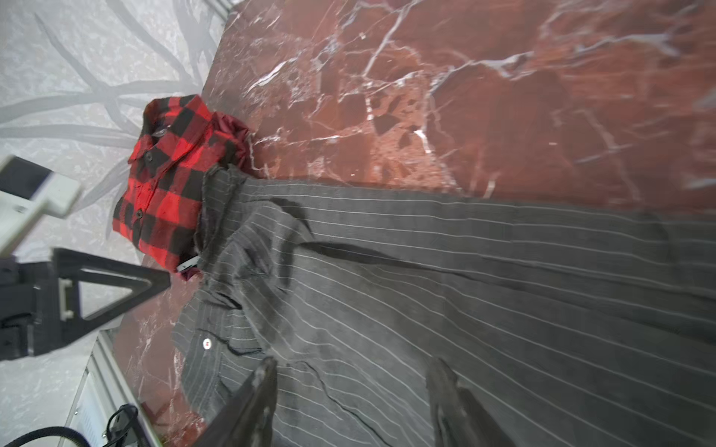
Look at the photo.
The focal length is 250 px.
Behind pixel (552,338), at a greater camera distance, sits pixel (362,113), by 145 mm.
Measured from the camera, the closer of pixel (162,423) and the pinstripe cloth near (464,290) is the pinstripe cloth near (464,290).
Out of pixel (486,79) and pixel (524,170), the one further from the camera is pixel (486,79).
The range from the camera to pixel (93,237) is 501 mm.
